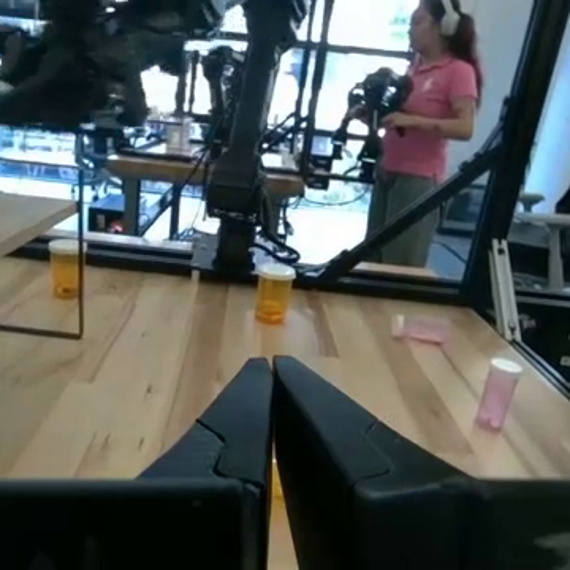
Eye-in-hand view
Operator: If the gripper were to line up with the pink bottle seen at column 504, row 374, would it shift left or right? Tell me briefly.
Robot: Right, as far as I can tell.
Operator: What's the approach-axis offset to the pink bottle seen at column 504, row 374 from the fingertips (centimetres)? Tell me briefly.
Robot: 29.5 cm forward.
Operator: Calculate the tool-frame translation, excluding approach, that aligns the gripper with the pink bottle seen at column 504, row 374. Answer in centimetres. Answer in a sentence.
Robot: Shift 23.3 cm right and 16.4 cm down.
